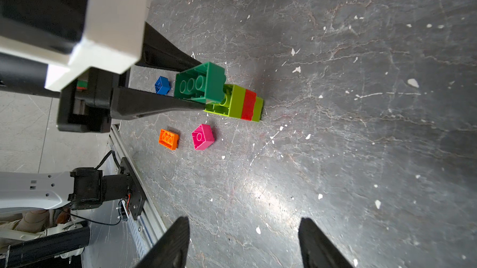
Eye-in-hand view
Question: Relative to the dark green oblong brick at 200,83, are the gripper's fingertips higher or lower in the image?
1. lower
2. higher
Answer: 1

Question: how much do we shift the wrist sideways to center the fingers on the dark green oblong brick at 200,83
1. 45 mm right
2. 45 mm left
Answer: 2

